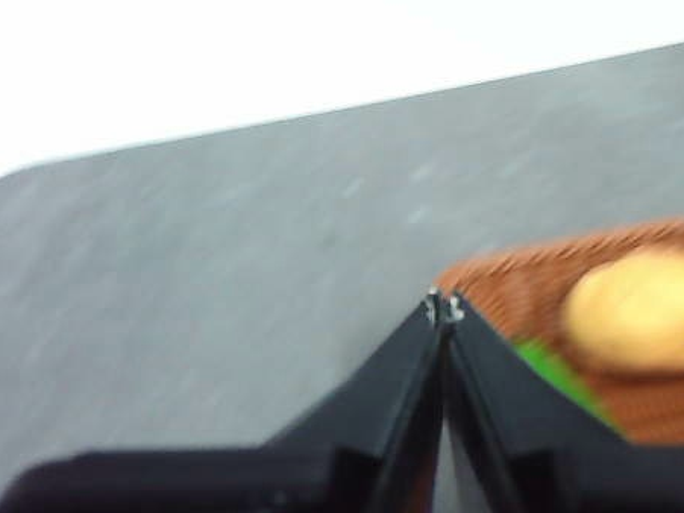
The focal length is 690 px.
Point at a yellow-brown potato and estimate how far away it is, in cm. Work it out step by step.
Pixel: (660, 310)
Opposite edges: (657, 248), (657, 371)
Apparent size = 371 − 248 = 123 px
True size ≈ 6.7 cm
Distance from the camera = focal length × true size ÷ apparent size = 690 × 6.7 ÷ 123 = 37.6 cm
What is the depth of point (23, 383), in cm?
44.9
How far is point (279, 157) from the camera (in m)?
0.70
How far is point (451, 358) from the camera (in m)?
0.11
